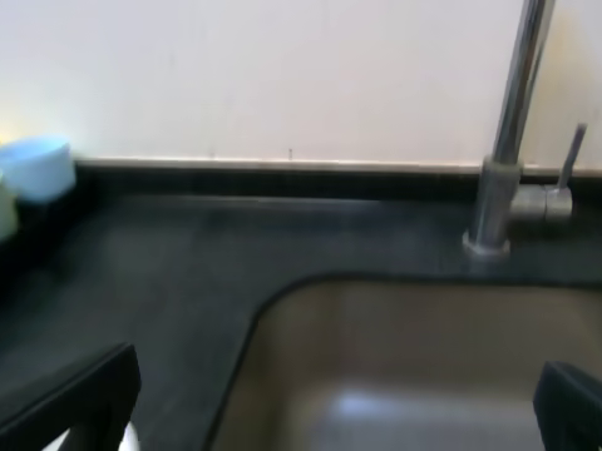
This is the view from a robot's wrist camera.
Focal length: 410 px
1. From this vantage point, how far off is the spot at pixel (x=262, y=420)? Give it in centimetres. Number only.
32.7
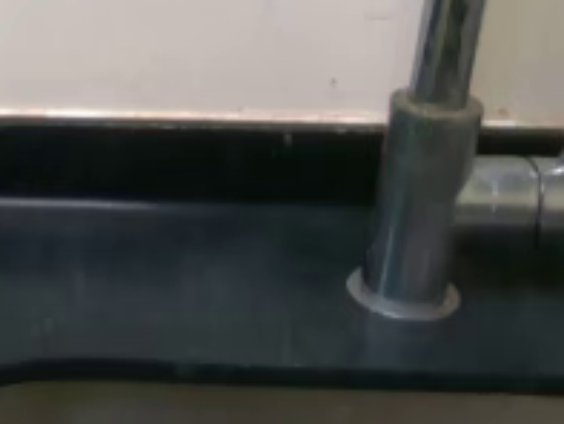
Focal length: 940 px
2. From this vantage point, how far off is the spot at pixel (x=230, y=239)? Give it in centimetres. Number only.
51.4
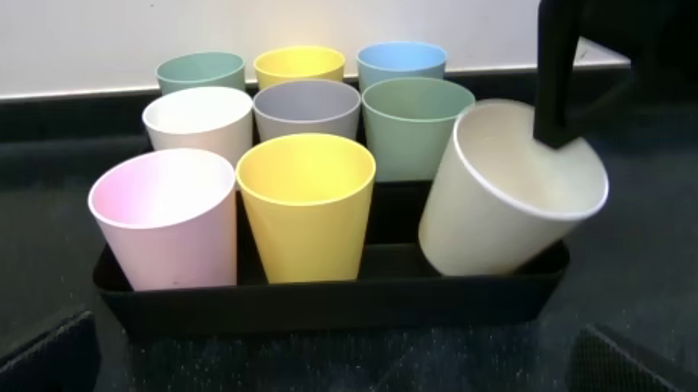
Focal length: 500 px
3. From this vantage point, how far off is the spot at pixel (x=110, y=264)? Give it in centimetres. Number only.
27.8
